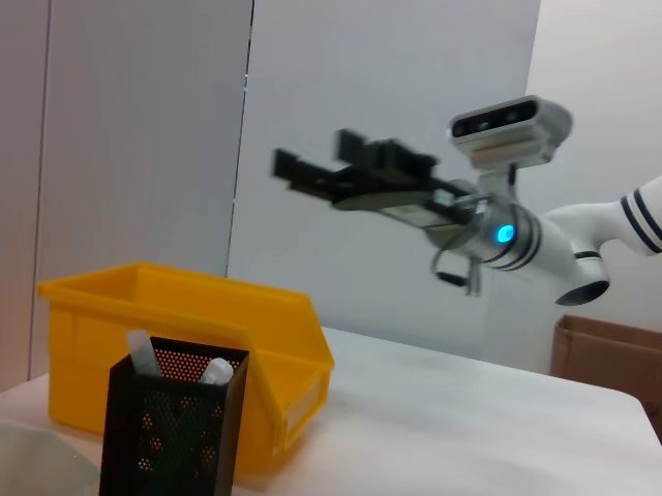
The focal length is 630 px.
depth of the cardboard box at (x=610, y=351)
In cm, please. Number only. 263.7
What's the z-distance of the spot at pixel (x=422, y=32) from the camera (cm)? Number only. 88.4
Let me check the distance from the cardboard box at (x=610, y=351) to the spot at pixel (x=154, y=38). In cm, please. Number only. 245.3
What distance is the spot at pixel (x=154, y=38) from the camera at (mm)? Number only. 719
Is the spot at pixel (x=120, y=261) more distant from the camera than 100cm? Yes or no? no
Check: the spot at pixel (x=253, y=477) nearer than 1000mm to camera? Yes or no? yes
